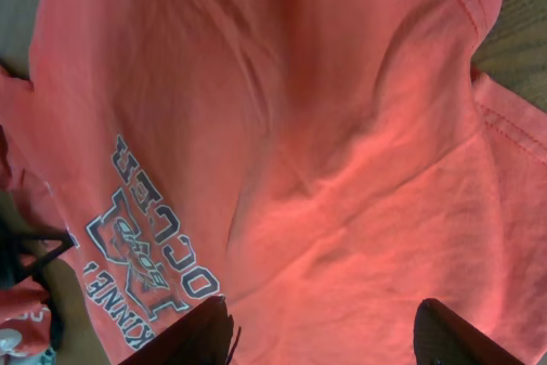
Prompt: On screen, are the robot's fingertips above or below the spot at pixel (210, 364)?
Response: above

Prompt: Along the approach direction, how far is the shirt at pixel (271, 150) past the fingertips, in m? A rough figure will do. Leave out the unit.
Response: 0.17

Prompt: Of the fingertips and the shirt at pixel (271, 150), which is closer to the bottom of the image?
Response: the fingertips

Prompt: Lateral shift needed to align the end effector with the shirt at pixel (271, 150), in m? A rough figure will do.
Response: left 0.04

